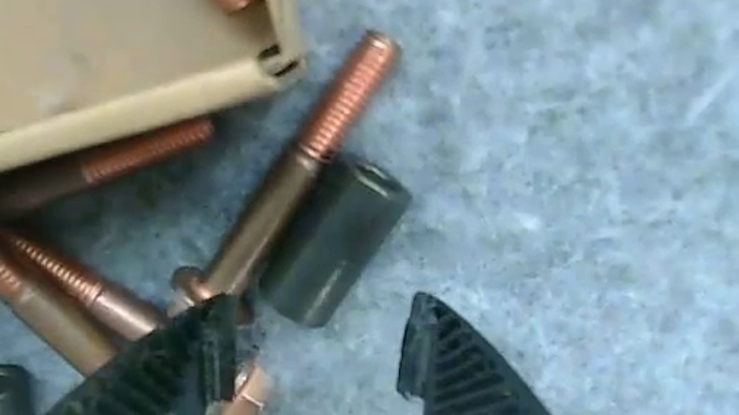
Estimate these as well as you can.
(1) I'd like the distance from the camera to the copper bolt @ (291, 173).
Solution: 14cm
(2) Give your best guess for how wide the black sleeve @ (336, 236) is.
Solution: 2cm
(3) Report the longest visible dimension of the black sleeve @ (336, 236).
Solution: 4cm
